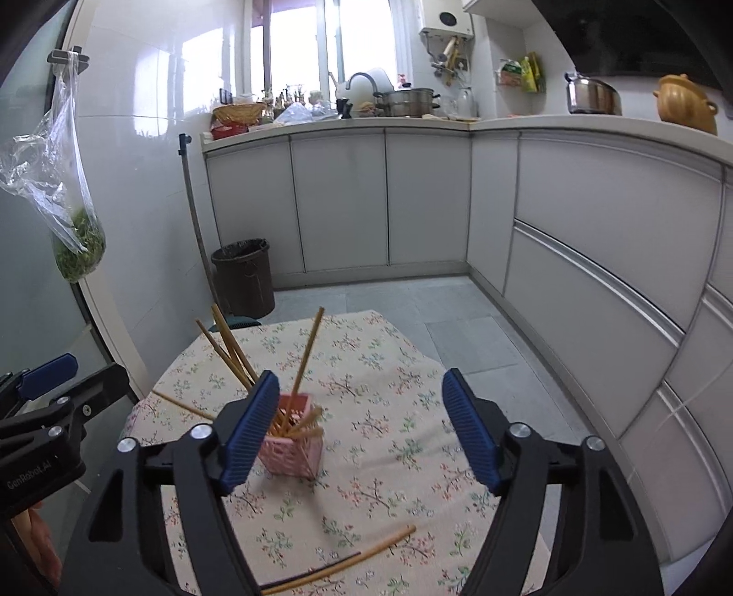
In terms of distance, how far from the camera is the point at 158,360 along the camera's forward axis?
695 mm

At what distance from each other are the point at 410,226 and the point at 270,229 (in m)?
0.655

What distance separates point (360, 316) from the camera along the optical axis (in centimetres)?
64.9

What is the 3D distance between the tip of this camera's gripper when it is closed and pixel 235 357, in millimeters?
235

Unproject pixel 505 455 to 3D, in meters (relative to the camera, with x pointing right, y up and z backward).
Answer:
(0.041, -0.043, -0.065)

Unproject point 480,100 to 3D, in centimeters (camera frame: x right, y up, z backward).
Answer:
(73.0, 125.2, -129.2)

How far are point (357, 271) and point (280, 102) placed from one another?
1.209 m

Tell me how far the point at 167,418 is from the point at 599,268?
3.294 feet

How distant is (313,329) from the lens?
0.328 m

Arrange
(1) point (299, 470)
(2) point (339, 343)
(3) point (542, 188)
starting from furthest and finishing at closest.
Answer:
(3) point (542, 188) → (2) point (339, 343) → (1) point (299, 470)

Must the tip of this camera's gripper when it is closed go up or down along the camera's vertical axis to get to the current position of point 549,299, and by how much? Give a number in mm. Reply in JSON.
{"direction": "up", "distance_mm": 50}

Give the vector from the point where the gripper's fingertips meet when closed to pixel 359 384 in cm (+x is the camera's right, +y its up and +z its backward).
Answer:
(-0.4, -10.2, -33.9)

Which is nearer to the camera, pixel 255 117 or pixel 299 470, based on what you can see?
pixel 299 470

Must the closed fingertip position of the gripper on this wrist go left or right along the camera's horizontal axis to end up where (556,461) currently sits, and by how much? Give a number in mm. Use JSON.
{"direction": "right", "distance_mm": 56}

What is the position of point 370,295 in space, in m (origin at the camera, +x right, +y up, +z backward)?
(0.042, 0.037, -1.309)

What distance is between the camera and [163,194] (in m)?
0.743

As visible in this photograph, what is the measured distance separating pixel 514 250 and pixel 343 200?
0.748m

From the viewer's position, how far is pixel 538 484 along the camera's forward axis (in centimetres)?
4.8

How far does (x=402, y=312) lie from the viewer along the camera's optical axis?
1177 millimetres

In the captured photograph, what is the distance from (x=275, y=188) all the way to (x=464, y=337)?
3.292 feet

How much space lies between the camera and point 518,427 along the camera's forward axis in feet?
0.229

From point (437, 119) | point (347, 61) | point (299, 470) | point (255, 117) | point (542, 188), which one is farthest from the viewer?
point (347, 61)

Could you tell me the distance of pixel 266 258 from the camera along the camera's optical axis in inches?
44.21

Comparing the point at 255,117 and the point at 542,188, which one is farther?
the point at 255,117

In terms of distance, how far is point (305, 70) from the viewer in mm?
1386

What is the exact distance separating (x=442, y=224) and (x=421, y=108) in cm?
62.0
